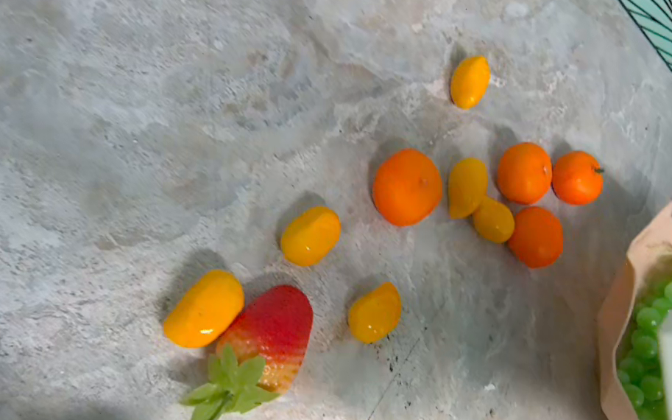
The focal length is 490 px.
When you look at this photo, can you tell me which of the two, the surface at (505, 263) or the surface at (83, 389), is positioned farther away from the camera that took it?
Answer:
The farther one is the surface at (505, 263).
When you look at this photo, can you tell me which of the two, the surface at (54, 289) or the surface at (376, 284), is positioned farther away from the camera that took it?
Answer:
The farther one is the surface at (376, 284).
When you look at this photo, can you tell me which of the two, the surface at (571, 130) or the surface at (405, 354), is positioned farther away from the camera that took it?
Answer:
The farther one is the surface at (571, 130).
